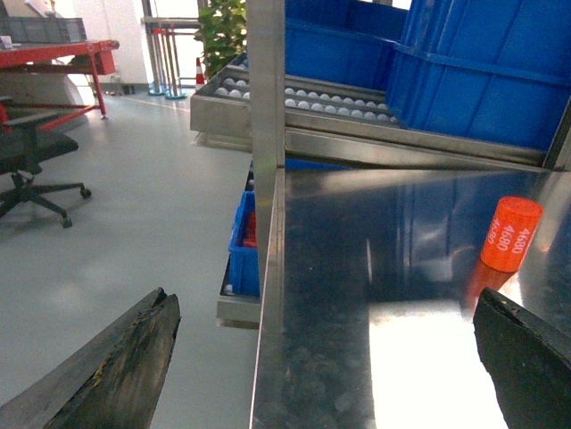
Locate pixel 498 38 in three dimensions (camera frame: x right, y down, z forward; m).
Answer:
(0.409, -0.364, 0.707)

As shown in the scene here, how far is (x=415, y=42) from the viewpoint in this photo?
0.843 meters

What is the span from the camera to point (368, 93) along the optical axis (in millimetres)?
1155

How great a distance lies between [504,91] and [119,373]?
35.04 inches

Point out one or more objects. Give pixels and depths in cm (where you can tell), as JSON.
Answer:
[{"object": "capacitor", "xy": [510, 234], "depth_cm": 42.1}, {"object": "office chair", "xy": [27, 171]}]

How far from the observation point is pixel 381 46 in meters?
1.136

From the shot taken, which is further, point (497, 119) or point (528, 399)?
point (497, 119)

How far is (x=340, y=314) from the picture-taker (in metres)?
0.386

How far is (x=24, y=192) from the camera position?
2006mm

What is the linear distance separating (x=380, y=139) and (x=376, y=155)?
0.045 metres

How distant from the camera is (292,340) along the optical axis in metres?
0.352

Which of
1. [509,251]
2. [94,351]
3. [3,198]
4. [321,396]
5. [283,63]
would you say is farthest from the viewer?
[3,198]

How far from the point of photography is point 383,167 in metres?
0.769

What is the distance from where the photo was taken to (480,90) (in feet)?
2.477

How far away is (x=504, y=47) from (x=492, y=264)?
1.676ft

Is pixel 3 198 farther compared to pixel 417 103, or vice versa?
pixel 3 198

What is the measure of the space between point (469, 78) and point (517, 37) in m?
0.108

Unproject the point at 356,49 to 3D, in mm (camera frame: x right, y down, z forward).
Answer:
(204, -552, 1143)
